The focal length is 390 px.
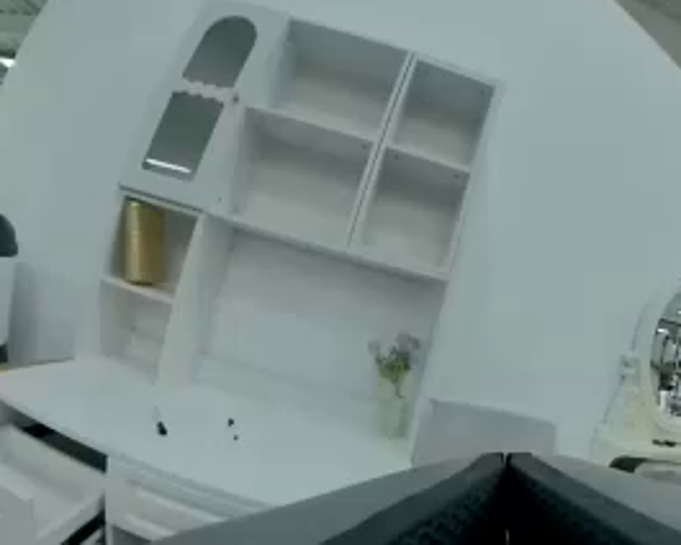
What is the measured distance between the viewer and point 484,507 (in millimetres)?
84

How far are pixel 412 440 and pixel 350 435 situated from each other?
0.607 feet

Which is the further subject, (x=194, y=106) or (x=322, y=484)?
(x=194, y=106)

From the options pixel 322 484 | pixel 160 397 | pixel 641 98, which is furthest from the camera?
pixel 641 98

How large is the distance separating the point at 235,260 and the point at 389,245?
52.3 centimetres

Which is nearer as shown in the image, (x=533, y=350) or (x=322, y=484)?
(x=322, y=484)

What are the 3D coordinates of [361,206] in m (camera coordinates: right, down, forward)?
(0.053, -0.183, 1.110)

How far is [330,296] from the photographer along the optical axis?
1343mm

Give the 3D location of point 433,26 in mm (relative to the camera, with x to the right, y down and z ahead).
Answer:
(298, -971, 1366)

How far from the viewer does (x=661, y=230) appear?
1182 millimetres

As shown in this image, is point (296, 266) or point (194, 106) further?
point (296, 266)

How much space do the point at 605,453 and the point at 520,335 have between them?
0.594 meters

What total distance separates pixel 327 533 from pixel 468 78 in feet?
4.236

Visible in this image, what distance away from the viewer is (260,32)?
118.8 cm

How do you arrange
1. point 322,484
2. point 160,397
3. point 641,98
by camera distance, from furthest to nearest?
1. point 641,98
2. point 160,397
3. point 322,484

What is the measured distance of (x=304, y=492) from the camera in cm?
77.6

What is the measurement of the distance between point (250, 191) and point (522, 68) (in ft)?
3.693

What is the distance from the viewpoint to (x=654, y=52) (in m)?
1.251

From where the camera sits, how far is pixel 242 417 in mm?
1138

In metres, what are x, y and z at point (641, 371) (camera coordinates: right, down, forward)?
(1.102, 0.401, 1.142)

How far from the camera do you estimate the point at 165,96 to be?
1.202 m

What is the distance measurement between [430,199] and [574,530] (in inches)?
52.29

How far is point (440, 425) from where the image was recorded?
114.8 centimetres
